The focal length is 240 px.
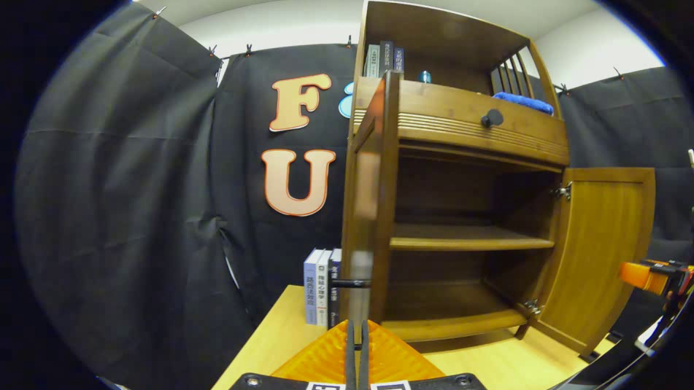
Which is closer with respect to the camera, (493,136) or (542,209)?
(493,136)

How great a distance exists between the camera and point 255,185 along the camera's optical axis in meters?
0.99

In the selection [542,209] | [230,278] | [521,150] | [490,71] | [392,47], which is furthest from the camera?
[230,278]

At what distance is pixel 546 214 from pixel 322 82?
1.02m

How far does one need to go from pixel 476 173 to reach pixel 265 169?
84.4 centimetres

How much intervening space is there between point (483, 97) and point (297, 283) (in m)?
1.08

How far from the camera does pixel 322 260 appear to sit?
0.65 metres

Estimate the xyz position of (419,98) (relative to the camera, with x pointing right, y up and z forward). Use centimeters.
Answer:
(14.2, 22.1, 41.3)

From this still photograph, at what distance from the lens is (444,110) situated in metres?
0.41

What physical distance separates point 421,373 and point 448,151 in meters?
0.43

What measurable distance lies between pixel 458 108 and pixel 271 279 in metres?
1.10

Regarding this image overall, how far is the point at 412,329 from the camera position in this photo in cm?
51.7

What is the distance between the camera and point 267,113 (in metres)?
0.95

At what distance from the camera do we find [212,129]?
92.0cm

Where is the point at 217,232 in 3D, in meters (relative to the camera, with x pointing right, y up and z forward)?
(-0.574, -0.179, 0.900)

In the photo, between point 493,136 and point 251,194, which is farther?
point 251,194

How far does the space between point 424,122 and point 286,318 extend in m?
0.74

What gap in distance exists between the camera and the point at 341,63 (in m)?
0.93

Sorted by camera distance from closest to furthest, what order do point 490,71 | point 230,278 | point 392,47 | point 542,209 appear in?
point 542,209 < point 392,47 < point 490,71 < point 230,278

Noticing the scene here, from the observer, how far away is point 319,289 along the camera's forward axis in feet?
2.05

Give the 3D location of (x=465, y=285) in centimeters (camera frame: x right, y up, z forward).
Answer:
(47.1, -40.5, 77.5)

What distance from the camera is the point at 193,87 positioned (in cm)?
76.4

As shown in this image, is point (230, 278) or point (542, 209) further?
point (230, 278)
